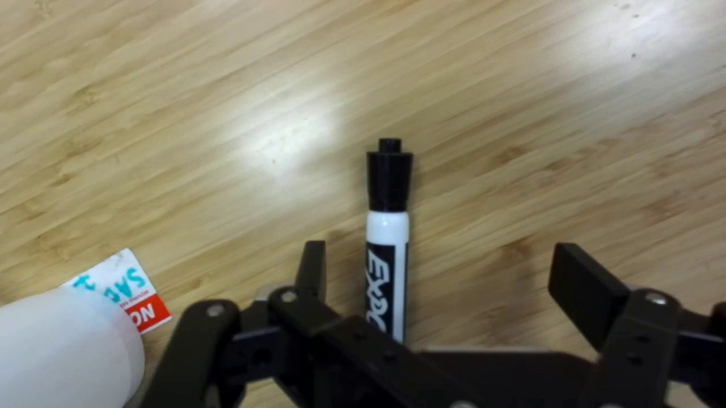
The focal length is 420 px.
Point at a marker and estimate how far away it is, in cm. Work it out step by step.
Pixel: (389, 162)
Edge pixels: (366, 240), (408, 241)
Apparent size = √((408 - 366)² + (241 - 240)²) = 42 px
Physical size ≈ 1.6 cm
Distance = focal length · physical size / apparent size = 420 · 1.6 / 42 = 16.0 cm
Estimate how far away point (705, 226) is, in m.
0.166
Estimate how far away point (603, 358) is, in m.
0.084
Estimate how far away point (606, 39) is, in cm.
15.7
